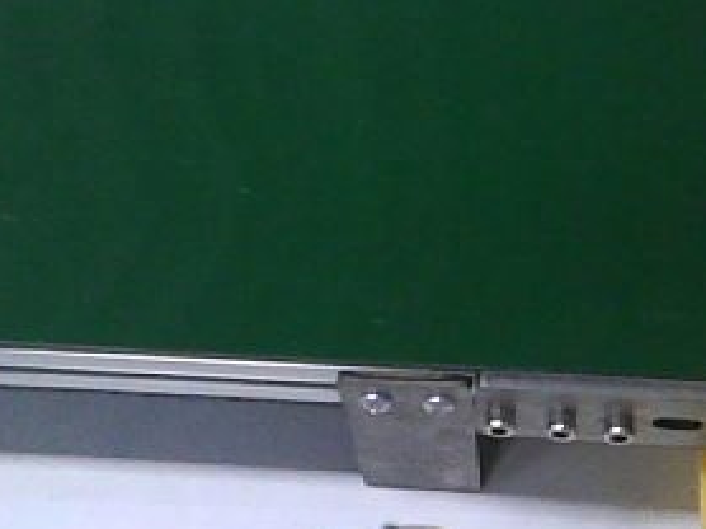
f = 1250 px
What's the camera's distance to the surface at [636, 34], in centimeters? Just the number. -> 34.6
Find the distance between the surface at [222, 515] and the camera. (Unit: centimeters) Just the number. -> 36.3
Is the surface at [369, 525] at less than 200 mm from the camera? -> No.
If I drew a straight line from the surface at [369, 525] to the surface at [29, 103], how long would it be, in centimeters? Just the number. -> 15.3
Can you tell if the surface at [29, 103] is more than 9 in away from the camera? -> Yes.
